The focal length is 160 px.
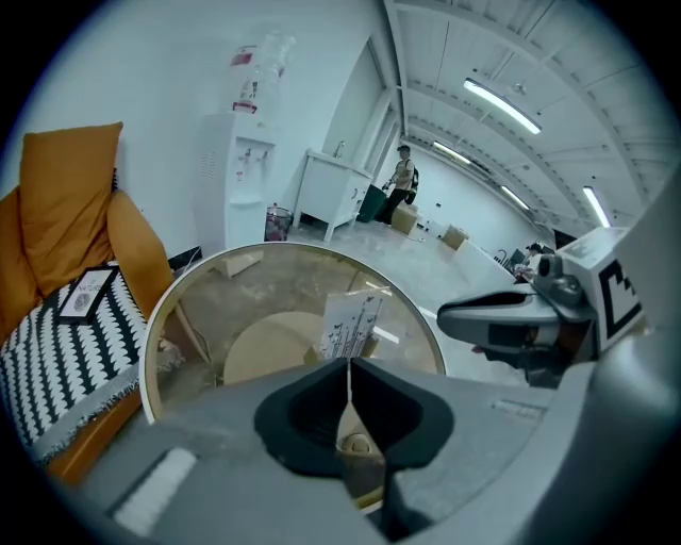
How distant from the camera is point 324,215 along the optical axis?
4.905ft

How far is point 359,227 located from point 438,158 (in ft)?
12.384

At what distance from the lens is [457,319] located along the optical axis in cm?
10.9

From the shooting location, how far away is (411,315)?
0.422 metres

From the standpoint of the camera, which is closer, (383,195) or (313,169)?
(313,169)

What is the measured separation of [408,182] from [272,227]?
2572 millimetres

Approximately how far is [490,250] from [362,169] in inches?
208.40

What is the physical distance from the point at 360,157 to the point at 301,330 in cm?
305.7

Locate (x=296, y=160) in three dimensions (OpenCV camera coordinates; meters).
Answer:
(-0.398, -0.990, 1.173)

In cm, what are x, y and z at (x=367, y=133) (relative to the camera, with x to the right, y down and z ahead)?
(42.8, -248.7, 225.0)

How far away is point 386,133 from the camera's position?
2755mm

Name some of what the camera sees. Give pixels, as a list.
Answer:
- water dispenser (239, 182)
- distant person (401, 171)

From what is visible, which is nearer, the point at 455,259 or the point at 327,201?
the point at 327,201

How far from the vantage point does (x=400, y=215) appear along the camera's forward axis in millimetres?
3096

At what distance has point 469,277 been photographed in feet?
7.865

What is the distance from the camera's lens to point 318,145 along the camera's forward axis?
130.7cm

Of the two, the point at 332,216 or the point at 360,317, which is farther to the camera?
the point at 332,216

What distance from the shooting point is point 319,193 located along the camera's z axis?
140.5 cm
